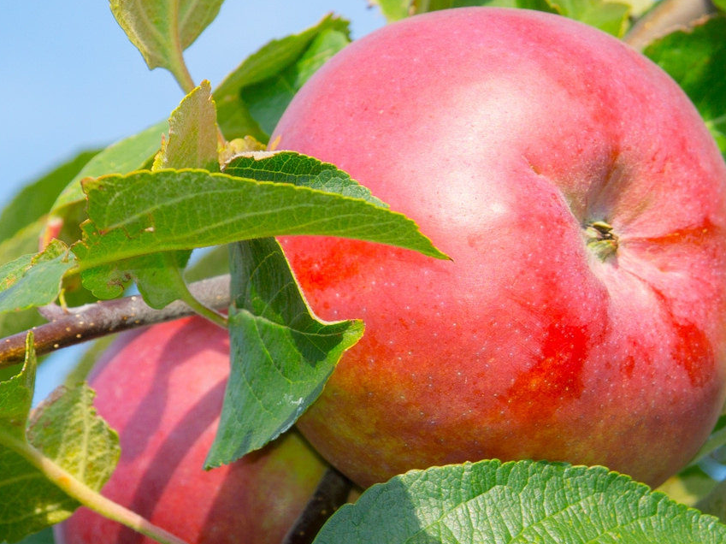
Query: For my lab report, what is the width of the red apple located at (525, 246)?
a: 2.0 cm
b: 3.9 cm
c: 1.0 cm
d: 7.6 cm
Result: d
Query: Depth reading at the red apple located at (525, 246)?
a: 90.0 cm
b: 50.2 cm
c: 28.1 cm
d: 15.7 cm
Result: c
